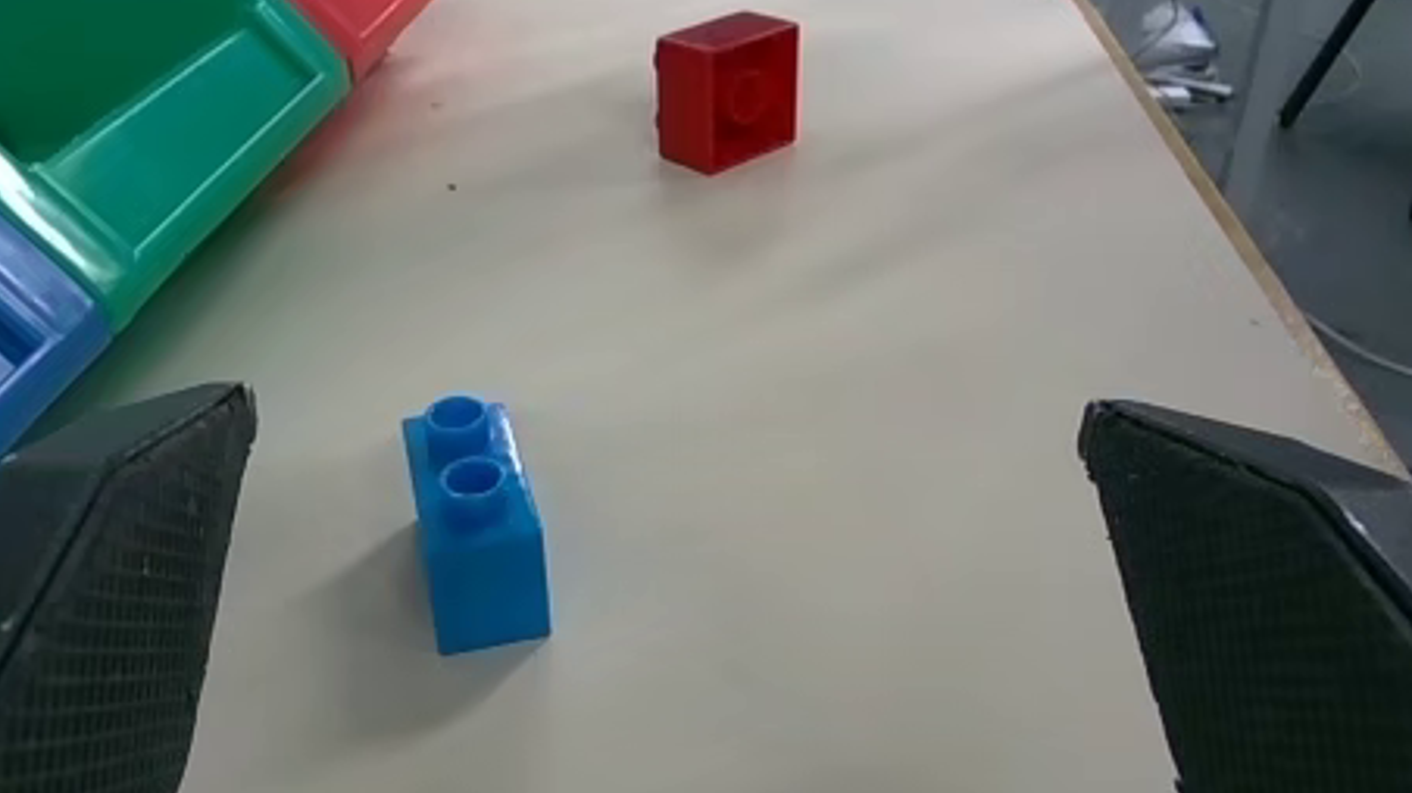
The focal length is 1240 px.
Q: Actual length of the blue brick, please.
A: 0.038 meters
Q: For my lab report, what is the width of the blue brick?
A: 0.016 meters
